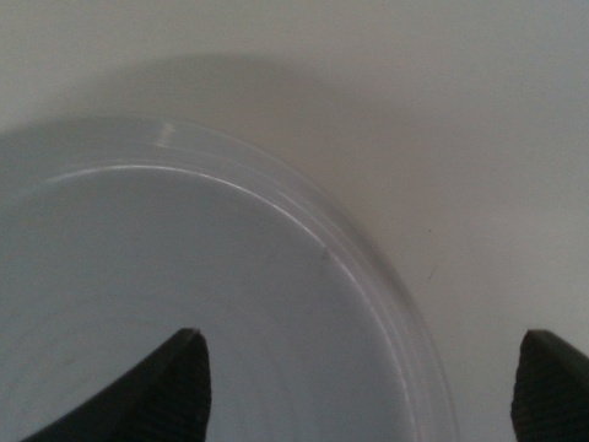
The camera sees the point at (265, 149) at a depth of 0.18 meters.
A straight line from the point at (342, 131) to the point at (341, 419) would be 0.09 meters long.
Straight-line distance, the point at (479, 377) to the point at (534, 333): 0.05 meters.
